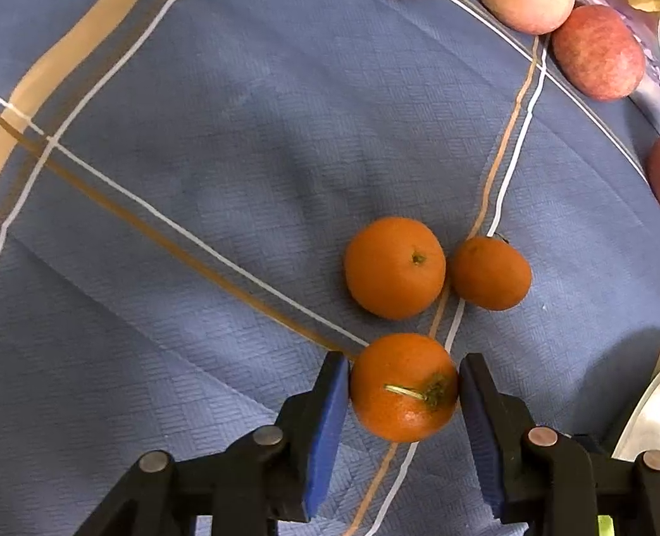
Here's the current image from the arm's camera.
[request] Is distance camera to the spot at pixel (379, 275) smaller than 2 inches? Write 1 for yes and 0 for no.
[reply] 0
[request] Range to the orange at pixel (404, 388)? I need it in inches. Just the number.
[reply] 4.2
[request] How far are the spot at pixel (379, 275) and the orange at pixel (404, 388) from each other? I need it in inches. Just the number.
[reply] 1.8
